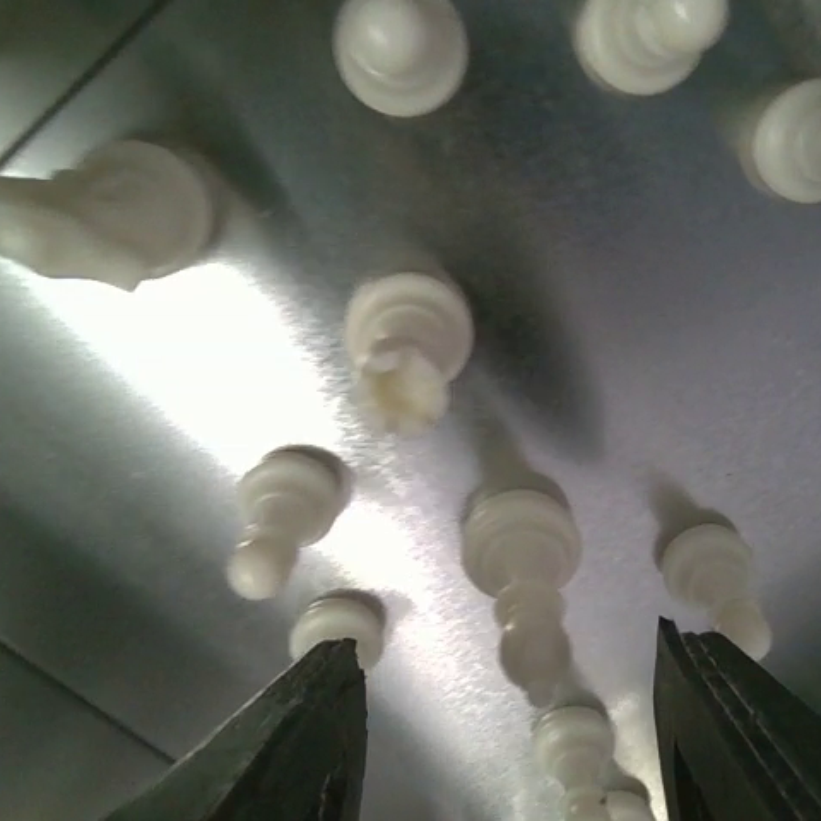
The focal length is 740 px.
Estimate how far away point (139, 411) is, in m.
0.111
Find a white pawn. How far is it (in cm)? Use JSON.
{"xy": [399, 41], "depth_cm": 7.4}
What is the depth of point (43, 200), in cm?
7.4
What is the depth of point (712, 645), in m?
0.088
